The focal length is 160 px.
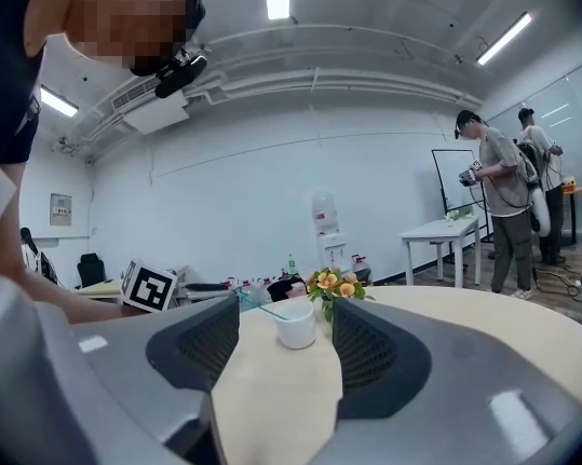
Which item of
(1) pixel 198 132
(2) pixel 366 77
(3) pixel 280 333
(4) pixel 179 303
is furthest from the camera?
(1) pixel 198 132

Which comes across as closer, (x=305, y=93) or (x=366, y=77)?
(x=366, y=77)

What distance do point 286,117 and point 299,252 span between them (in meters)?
1.886

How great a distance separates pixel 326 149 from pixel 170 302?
2273 mm

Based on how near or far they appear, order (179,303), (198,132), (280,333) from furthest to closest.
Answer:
(198,132), (280,333), (179,303)

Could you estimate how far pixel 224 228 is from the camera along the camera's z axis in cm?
200.1

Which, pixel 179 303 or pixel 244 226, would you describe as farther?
pixel 244 226

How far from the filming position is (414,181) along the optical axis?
6.765 feet

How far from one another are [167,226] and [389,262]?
10.353 ft

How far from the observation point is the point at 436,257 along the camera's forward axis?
2185 millimetres

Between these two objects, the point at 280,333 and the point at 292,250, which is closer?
the point at 280,333

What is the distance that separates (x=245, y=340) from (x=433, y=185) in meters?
3.110

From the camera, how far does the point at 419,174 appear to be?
2.061m

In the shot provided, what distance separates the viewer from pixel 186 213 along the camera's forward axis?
77.70 inches

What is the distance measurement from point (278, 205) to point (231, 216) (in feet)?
2.005

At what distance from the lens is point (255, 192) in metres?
1.997

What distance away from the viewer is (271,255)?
6.679 ft

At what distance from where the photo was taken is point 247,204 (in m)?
1.999

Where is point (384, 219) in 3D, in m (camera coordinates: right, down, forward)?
(1.290, -0.163, 2.068)

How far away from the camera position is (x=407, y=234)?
4.555ft

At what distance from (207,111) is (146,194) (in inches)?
62.28

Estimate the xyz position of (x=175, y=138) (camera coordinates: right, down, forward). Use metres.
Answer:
(-1.753, -1.400, 1.916)

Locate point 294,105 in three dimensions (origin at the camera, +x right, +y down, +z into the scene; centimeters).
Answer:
(5.8, -184.0, 196.8)
